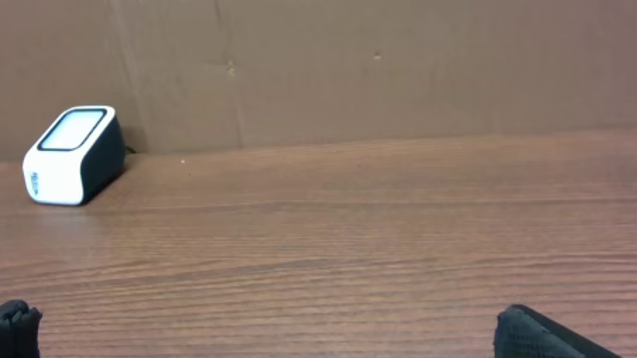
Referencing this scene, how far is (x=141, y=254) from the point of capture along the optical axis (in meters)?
0.439

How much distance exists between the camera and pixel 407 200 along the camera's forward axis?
1.596 feet

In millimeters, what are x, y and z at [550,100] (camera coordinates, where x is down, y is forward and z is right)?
(-98, 588, 286)

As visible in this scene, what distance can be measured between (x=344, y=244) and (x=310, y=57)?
0.270 m

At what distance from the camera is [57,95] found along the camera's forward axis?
0.641 metres

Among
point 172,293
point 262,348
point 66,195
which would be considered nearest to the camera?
point 262,348

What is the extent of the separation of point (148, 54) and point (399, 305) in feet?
1.524

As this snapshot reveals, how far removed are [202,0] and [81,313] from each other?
1.293ft

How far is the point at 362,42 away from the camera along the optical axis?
22.53 inches

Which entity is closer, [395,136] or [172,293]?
[172,293]

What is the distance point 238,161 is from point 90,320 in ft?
0.968

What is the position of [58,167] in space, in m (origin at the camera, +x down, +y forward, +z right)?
(-0.014, 0.518, -0.310)

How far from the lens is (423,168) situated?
0.547m

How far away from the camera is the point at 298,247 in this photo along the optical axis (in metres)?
0.429

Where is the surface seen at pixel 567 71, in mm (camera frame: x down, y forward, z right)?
(-130, 569, 297)

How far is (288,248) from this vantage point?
430mm

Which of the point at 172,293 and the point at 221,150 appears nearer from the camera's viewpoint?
the point at 172,293

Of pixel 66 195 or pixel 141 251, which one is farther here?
pixel 66 195

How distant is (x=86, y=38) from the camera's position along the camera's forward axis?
598mm

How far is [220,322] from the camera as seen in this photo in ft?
1.158

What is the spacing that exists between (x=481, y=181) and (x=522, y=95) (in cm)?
15.3

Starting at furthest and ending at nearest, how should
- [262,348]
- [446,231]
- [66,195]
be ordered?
1. [66,195]
2. [446,231]
3. [262,348]

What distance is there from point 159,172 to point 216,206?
14.2 centimetres
